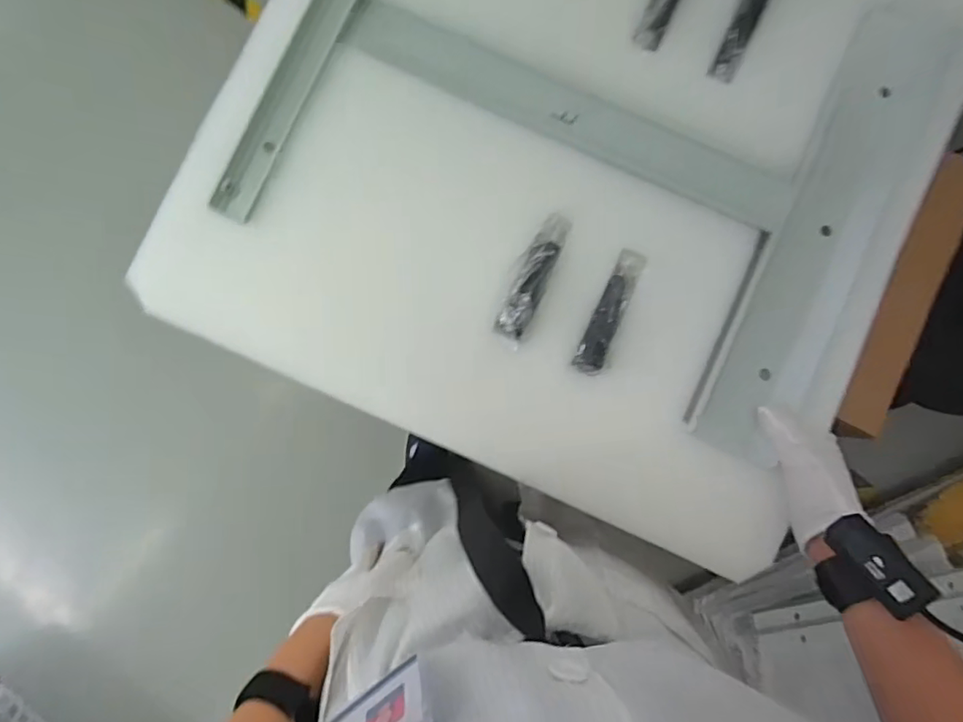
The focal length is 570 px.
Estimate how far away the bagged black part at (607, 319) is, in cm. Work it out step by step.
Edges: (635, 251), (583, 373)
Actual size ≈ 12.4 cm
Size in the image = √((635 − 583)² + (373 − 251)²) = 133 px
Distance = focal length × actual size / size in the image = 570 × 12.4 / 133 = 53.1 cm
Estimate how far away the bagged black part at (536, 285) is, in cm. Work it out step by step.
Edges: (559, 213), (506, 337)
Actual size ≈ 12.6 cm
Size in the image = √((559 − 506)² + (337 − 213)²) = 135 px
Distance = focal length × actual size / size in the image = 570 × 12.6 / 135 = 53.2 cm
